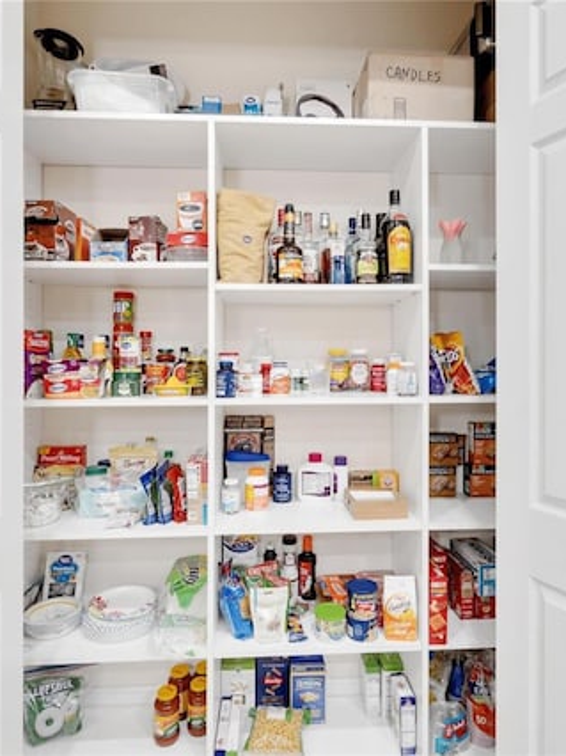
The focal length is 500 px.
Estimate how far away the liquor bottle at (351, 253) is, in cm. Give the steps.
Opposite edges: (353, 216), (349, 283)
True span ~ 21.7 cm
Span in the image = sqrt((353 - 349)**2 + (283 - 216)**2) = 67 px
Distance = focal length * true span / span in the image = 500 * 21.7 / 67 = 161.9 cm
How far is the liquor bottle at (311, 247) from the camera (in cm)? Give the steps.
Opposite edges: (308, 211), (313, 283)
True span ~ 22.8 cm
Span in the image = sqrt((313 - 308)**2 + (283 - 211)**2) = 72 px
Distance = focal length * true span / span in the image = 500 * 22.8 / 72 = 158.3 cm
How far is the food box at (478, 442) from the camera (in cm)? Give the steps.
Opposite edges: (483, 420), (483, 470)
True span ~ 17.0 cm
Span in the image = 470 - 420 = 50 px
Distance = focal length * true span / span in the image = 500 * 17.0 / 50 = 170.0 cm
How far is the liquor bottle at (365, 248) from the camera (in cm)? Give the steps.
Opposite edges: (367, 212), (366, 283)
True span ~ 22.0 cm
Span in the image = sqrt((367 - 366)**2 + (283 - 212)**2) = 71 px
Distance = focal length * true span / span in the image = 500 * 22.0 / 71 = 154.9 cm
